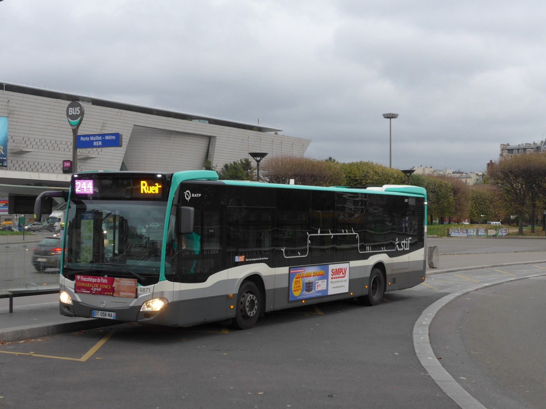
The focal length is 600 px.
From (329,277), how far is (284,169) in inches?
1956

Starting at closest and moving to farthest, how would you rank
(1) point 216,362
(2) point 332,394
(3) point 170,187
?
(2) point 332,394 → (1) point 216,362 → (3) point 170,187

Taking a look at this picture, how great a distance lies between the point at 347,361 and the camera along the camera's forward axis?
818 cm

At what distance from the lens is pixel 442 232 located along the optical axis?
67.6 m

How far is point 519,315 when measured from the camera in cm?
1316

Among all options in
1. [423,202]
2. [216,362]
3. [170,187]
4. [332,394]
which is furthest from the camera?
[423,202]

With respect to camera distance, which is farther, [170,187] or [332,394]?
[170,187]

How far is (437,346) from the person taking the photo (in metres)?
9.41

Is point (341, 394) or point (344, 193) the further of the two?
point (344, 193)

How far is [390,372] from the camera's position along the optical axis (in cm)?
753

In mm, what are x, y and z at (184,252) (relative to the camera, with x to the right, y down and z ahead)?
(-1359, 748, 9328)

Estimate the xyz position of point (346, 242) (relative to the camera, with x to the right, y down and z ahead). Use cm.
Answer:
(159, 83, 1312)

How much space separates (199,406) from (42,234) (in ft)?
23.4

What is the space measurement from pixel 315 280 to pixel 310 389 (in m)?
5.67

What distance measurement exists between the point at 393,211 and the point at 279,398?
9445 mm

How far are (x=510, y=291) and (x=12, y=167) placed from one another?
67982 millimetres

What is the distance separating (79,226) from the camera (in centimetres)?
979

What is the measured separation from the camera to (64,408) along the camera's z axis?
5.76m

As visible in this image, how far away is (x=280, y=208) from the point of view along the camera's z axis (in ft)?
37.3

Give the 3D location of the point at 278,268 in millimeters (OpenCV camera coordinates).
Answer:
(97, 1200, 11258)

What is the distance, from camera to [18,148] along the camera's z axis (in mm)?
73250

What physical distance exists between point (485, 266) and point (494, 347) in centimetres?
1745

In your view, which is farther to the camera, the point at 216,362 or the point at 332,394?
the point at 216,362
